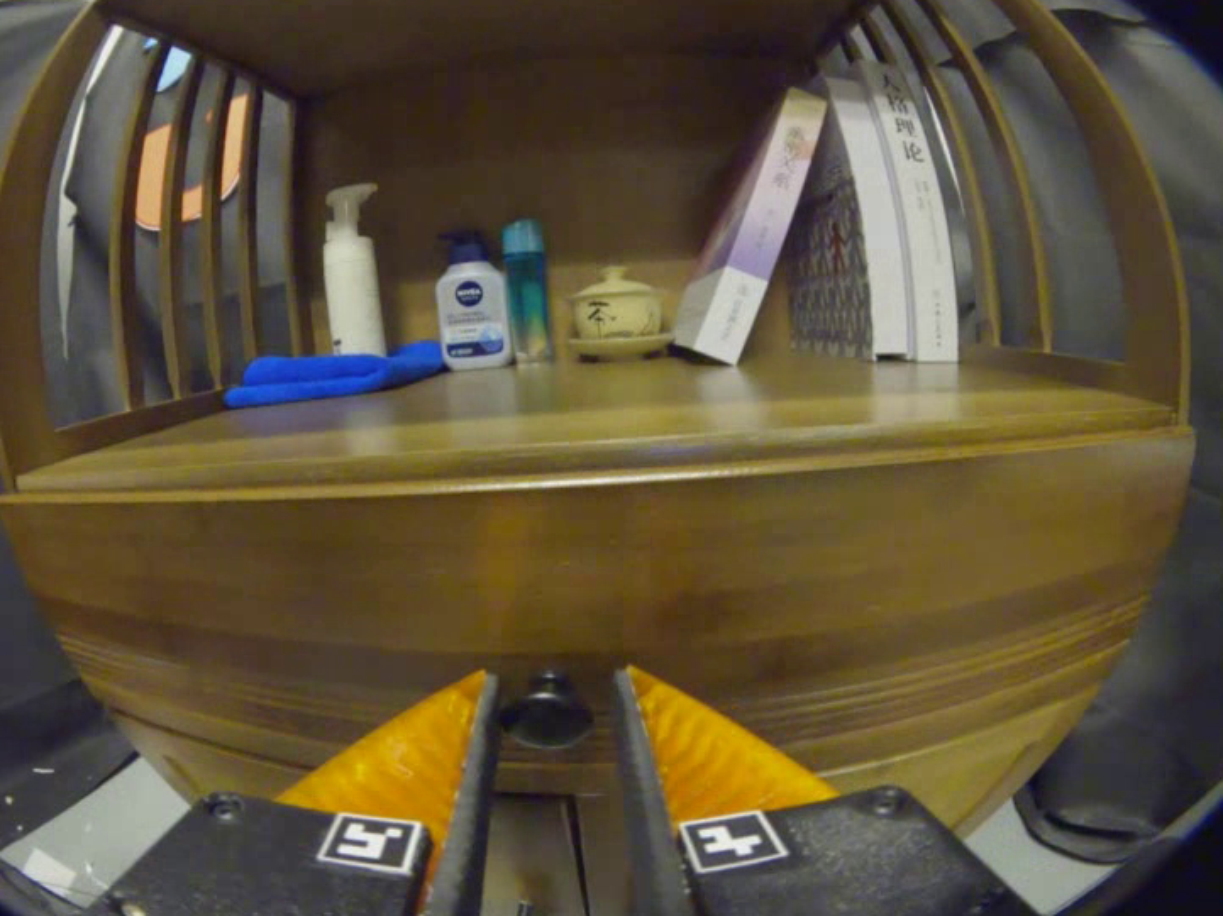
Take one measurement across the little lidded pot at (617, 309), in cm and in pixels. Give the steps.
Physical size ≈ 7.2 cm
Edge pixels: (571, 316), (666, 312)
Apparent size = sqrt((666 - 571)^2 + (316 - 312)^2) = 95 px
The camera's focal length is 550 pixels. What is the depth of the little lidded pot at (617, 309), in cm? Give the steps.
Distance from the camera = focal length * physical size / apparent size = 550 * 7.2 / 95 = 41.7 cm
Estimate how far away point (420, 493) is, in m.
0.128
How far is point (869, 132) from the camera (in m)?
0.249
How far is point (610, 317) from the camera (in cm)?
39.0
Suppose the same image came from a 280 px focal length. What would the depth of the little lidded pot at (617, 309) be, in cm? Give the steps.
Distance from the camera = focal length * physical size / apparent size = 280 * 7.2 / 95 = 21.2 cm
